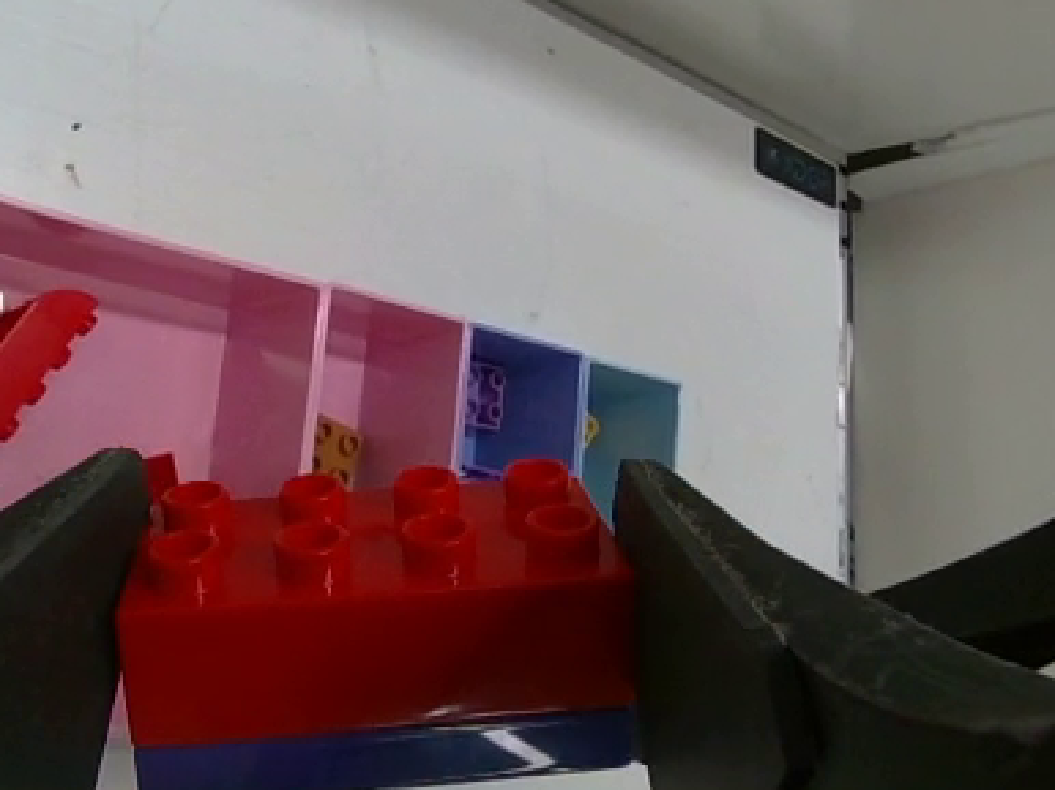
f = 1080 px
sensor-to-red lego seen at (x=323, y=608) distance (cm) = 13.0
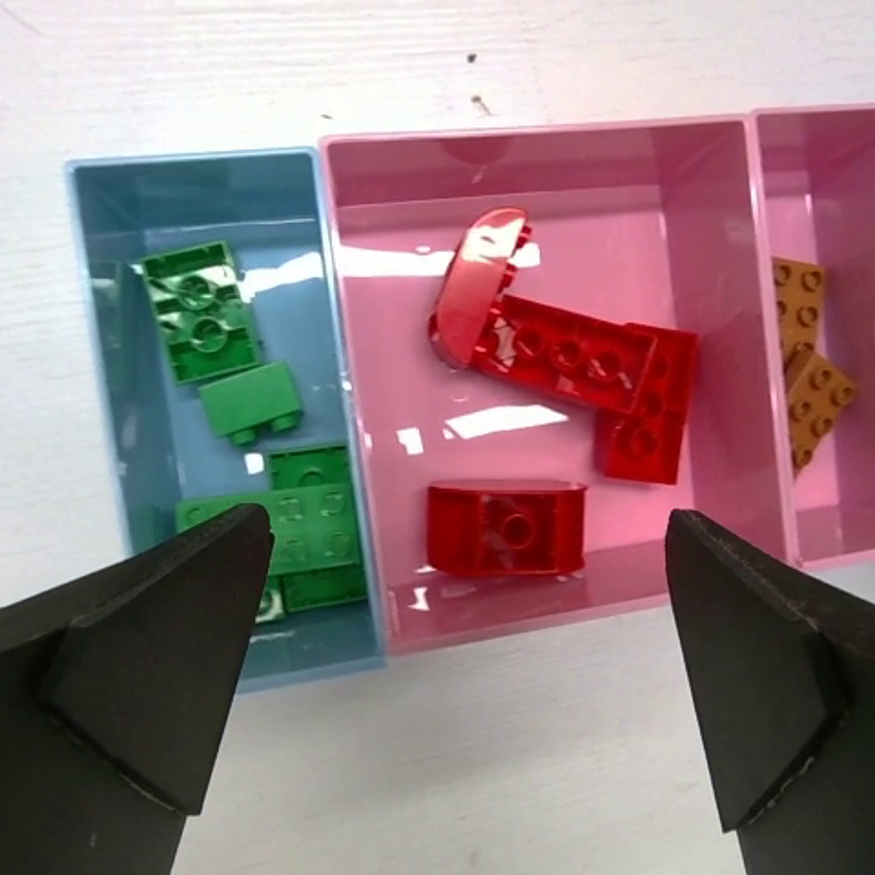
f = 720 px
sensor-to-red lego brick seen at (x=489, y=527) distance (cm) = 26.8
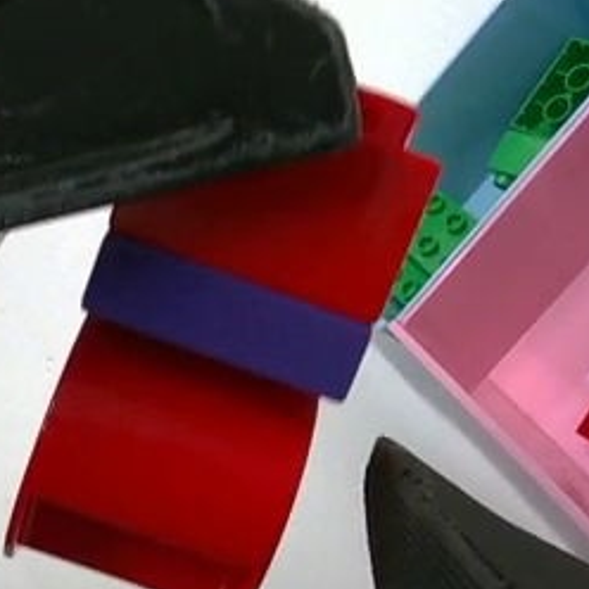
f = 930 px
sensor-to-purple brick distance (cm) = 10.4
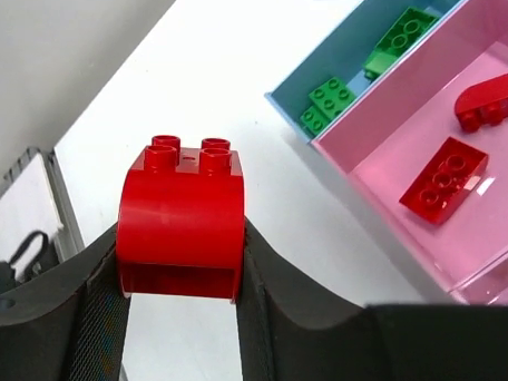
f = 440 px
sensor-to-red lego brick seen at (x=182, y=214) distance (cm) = 11.3
